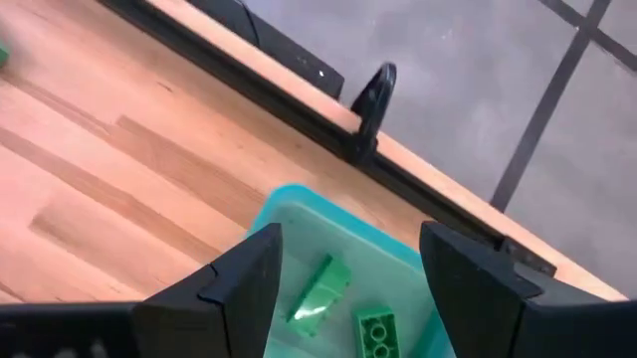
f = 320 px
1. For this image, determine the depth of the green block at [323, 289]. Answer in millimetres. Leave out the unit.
280
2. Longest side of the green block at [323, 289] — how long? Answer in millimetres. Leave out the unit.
70
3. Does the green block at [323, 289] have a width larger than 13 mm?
yes
